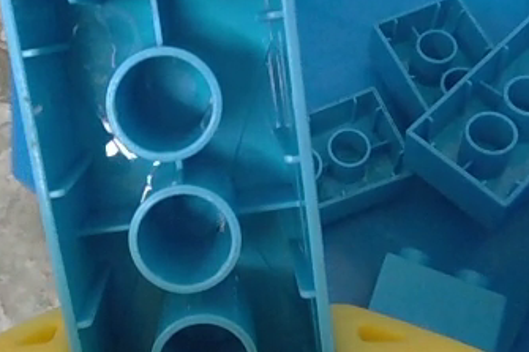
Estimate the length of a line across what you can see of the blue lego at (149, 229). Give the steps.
True size: about 3.0 cm
Edges: (50, 243), (316, 208)
Size in pixels = sqrt((316 - 50)^2 + (243 - 208)^2) = 268 px
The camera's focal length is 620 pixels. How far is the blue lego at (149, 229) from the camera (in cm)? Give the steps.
Depth = focal length * true size / size in pixels = 620 * 3.0 / 268 = 6.9 cm
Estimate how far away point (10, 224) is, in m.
0.225
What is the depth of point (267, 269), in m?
0.081
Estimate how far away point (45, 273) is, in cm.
21.4
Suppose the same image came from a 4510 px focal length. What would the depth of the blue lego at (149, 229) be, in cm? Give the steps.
Depth = focal length * true size / size in pixels = 4510 * 3.0 / 268 = 50.5 cm
